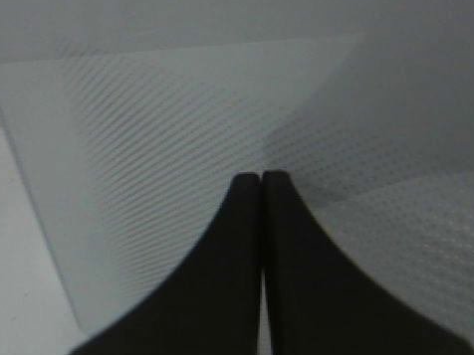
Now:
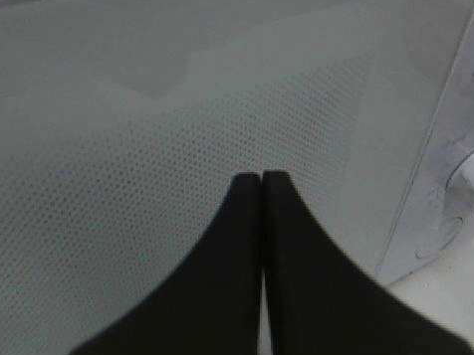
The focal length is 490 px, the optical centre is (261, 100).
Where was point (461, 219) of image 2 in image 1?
out of view
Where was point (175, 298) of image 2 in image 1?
on the gripper
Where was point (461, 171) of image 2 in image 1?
out of view
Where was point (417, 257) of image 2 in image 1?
out of view
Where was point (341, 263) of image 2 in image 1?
on the gripper
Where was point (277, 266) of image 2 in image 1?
on the gripper
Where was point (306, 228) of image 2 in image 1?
on the gripper
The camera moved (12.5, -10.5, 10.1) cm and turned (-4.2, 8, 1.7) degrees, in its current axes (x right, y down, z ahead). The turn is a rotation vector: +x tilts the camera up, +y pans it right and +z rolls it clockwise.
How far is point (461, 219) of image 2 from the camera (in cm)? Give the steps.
In image 1: out of view, so can't triangulate
Depth by eye ≈ 26.0 cm
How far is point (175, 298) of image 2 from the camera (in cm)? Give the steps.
In image 1: it moves with the camera, so can't triangulate
Depth by eye ≈ 7.0 cm
